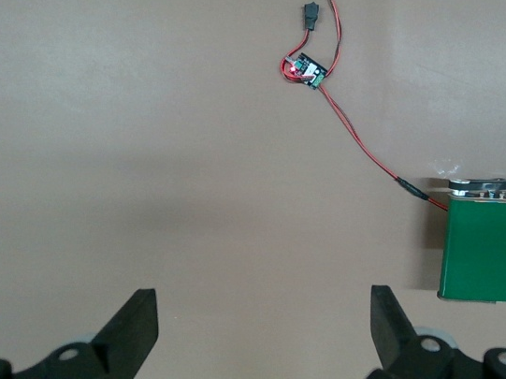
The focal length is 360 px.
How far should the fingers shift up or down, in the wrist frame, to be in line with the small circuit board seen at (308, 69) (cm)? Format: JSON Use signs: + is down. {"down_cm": -16.1}
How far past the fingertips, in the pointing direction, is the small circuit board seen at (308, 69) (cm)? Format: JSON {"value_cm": 39.5}
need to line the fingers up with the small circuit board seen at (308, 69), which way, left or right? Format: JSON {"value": "right"}
